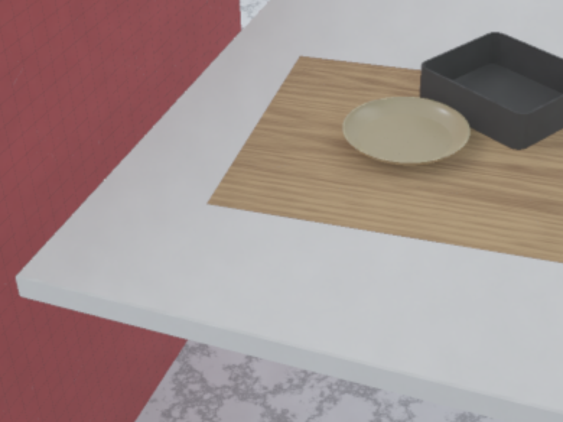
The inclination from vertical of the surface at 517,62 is 1°.
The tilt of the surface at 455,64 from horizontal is 90°.
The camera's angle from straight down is 54°.
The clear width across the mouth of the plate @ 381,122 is 142 mm.
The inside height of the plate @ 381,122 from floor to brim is 14 mm.
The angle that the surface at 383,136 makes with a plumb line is 90°.
